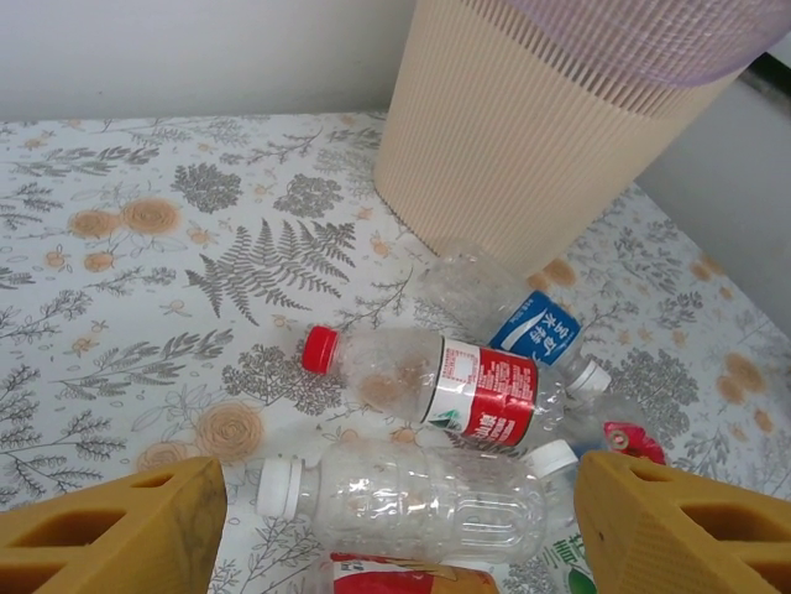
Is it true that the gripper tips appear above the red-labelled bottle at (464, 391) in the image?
No.

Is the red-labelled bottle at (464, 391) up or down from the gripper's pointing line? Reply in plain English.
The gripper should go down.

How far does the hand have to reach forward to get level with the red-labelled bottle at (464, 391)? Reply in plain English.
Roughly 185 mm.

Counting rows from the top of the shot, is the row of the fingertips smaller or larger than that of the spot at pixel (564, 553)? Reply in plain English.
The row number is smaller for the fingertips.

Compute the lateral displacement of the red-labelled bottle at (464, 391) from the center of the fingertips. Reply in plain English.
43 mm right, roughly.

